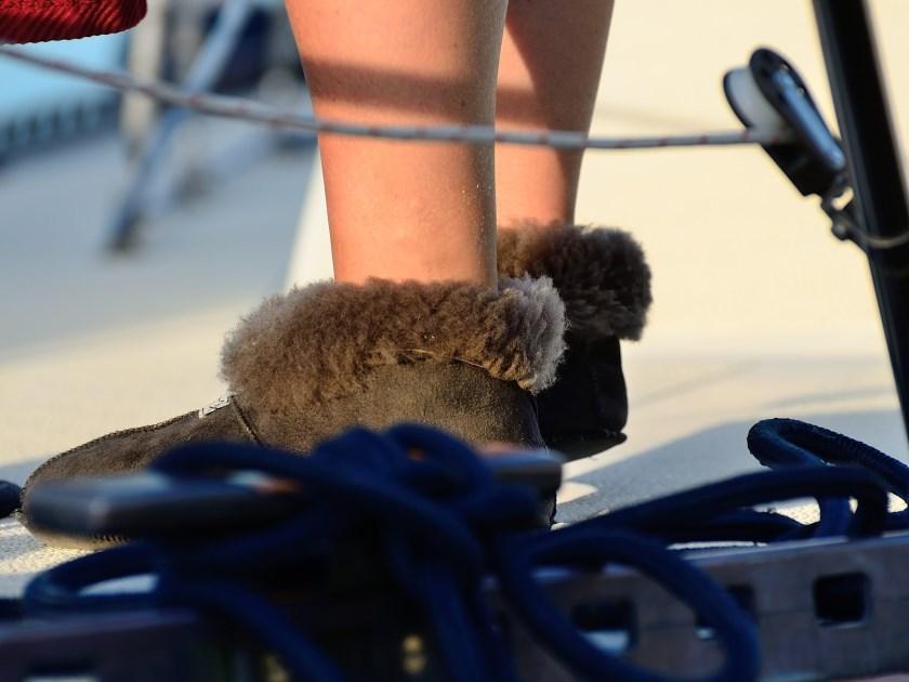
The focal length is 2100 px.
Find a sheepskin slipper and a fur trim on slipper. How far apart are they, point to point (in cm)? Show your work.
Sheepskin slipper: pixel (361, 372), depth ~ 101.5 cm
Fur trim on slipper: pixel (391, 332), depth ~ 100.2 cm
Gap in the image plane ~ 2.4 cm
Depth gap = 101.5 - 100.2 = 1.3 cm
Distance = sqrt(gap in the image plane**2 + depth gap**2) = sqrt(2.4**2 + 1.3**2) = 2.7 cm
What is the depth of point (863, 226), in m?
0.837
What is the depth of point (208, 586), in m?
0.745
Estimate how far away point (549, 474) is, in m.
0.786
